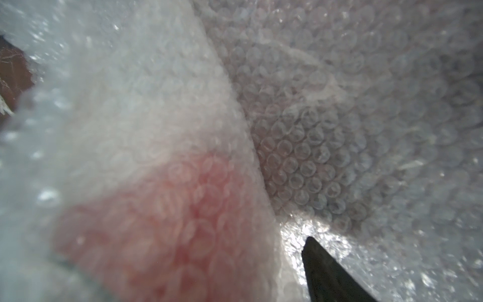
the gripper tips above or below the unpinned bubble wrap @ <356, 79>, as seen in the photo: below
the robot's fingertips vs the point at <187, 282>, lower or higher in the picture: higher
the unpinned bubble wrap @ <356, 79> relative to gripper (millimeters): right by 61, up by 79, forward by 32
